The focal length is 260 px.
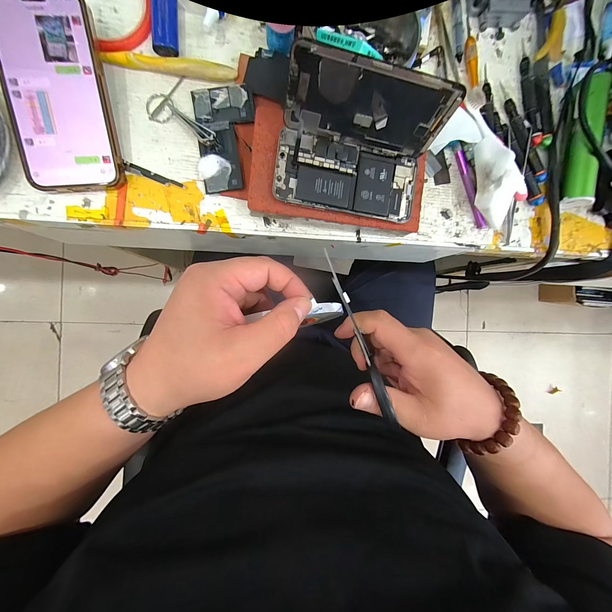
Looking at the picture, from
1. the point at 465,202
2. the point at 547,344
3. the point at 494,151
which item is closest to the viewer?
the point at 494,151

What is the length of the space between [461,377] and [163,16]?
0.435 meters

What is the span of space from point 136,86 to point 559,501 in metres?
0.589

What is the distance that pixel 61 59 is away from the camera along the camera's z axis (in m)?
0.229

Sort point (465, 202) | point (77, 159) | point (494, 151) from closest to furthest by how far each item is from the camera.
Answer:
point (77, 159) < point (494, 151) < point (465, 202)

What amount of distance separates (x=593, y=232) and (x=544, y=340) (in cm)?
127.1

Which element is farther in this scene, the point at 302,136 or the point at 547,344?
the point at 547,344

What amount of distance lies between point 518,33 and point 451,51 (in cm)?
10.2

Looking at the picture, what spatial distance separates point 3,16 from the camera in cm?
21.7

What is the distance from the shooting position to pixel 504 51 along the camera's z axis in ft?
1.055

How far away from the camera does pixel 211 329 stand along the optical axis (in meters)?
0.153

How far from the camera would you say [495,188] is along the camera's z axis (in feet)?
0.921

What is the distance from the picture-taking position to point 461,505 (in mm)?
222

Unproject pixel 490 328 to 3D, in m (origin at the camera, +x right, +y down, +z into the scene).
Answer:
(0.877, 0.107, 1.221)

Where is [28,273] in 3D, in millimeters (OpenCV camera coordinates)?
(-988, -115, 918)

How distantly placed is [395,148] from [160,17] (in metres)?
0.260

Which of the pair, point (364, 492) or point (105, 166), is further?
point (105, 166)

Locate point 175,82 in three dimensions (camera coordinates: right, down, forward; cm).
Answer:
(-13.4, -22.9, 26.4)

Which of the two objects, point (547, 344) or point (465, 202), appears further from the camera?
point (547, 344)

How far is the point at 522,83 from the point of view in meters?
0.322

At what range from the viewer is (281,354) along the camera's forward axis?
27.9 cm

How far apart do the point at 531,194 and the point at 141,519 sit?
1.622 feet

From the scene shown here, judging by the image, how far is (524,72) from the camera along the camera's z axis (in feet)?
1.048
